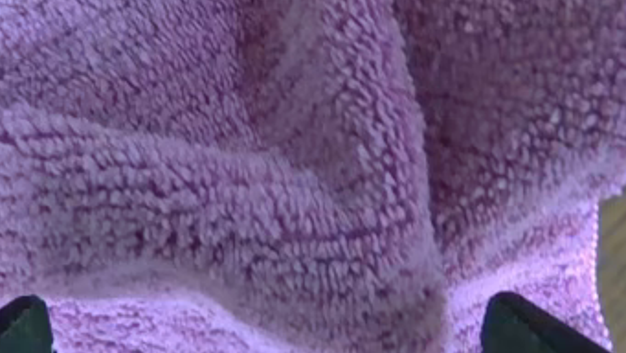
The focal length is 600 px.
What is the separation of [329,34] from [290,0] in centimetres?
1.3

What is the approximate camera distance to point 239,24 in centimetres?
10.8

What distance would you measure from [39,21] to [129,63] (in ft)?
0.06

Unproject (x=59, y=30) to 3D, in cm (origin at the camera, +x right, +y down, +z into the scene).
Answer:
(-4.7, -2.7, 10.5)

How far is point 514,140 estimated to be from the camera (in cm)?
9.9

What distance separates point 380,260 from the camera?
94mm

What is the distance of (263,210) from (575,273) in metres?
0.08

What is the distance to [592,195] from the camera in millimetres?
107

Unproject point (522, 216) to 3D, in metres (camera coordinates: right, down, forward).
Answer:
(0.036, 0.007, 0.107)

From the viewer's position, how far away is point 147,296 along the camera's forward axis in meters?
0.10

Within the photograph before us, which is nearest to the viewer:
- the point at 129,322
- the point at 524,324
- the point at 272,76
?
the point at 524,324

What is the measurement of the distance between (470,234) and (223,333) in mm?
56

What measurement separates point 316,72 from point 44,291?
0.06 metres

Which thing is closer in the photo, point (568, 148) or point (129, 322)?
point (568, 148)

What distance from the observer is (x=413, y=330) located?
0.10m

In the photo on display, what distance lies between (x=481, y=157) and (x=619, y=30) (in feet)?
0.09

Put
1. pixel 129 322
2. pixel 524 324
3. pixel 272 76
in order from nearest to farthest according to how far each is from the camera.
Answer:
pixel 524 324, pixel 272 76, pixel 129 322

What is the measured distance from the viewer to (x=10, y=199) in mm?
93

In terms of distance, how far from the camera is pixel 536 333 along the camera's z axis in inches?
3.17

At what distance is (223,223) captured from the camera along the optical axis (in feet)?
0.30

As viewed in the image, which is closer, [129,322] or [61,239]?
[61,239]

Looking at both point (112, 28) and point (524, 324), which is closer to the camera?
point (524, 324)

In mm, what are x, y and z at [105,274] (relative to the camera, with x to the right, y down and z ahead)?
(-34, 16, 97)
